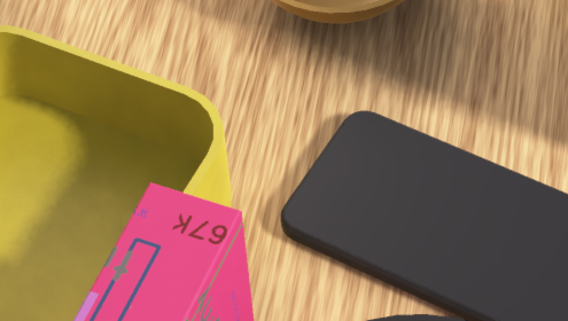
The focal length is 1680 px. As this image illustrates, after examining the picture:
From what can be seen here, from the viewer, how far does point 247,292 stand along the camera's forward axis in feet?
2.066

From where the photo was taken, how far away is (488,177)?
692 millimetres

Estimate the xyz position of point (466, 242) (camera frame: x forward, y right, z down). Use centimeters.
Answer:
(67.4, 7.3, 3.3)

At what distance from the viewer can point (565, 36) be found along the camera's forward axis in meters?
0.747

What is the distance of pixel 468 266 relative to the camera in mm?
667

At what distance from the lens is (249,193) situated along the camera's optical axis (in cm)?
70.3

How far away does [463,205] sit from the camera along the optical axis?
68.4 cm

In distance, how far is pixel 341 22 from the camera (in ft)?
2.415

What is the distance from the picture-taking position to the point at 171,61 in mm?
748

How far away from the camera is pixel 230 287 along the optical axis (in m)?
0.605

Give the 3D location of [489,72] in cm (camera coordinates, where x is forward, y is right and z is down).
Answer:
(73.6, 9.0, -3.8)

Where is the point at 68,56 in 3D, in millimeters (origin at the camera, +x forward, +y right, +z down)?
(697, -89, -43)
